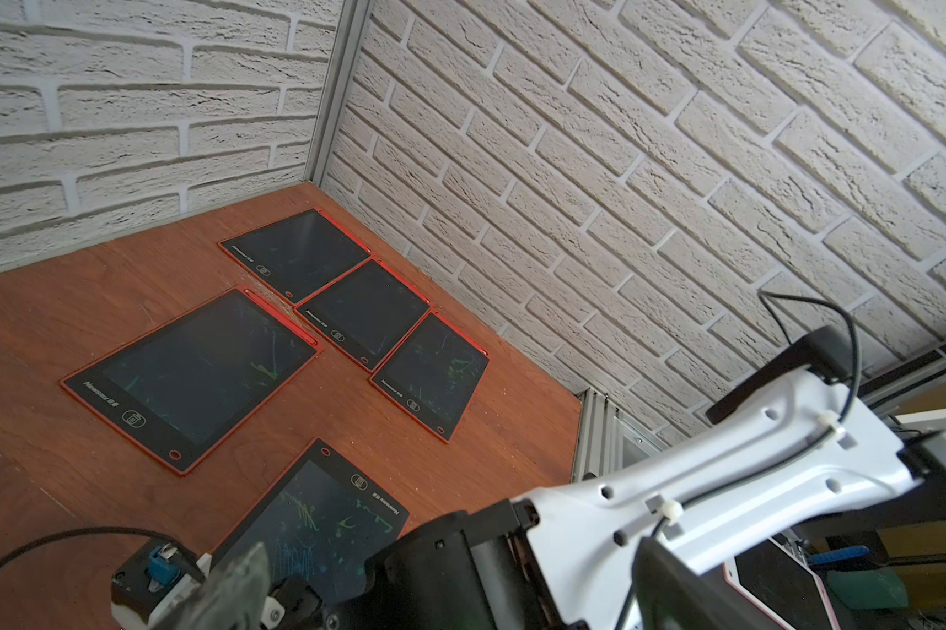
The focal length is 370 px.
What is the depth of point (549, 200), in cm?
62.5
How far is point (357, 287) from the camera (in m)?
0.622
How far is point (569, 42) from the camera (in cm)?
52.1
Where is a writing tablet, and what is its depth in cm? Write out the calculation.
Position in the image: (181, 384)
Edges: (119, 431), (263, 299)
Apparent size = √((263 − 119)² + (431 − 299)²) = 195 px
Actual size ≈ 21.4 cm
Depth = focal length × actual size ÷ apparent size = 370 × 21.4 ÷ 195 = 40.6 cm
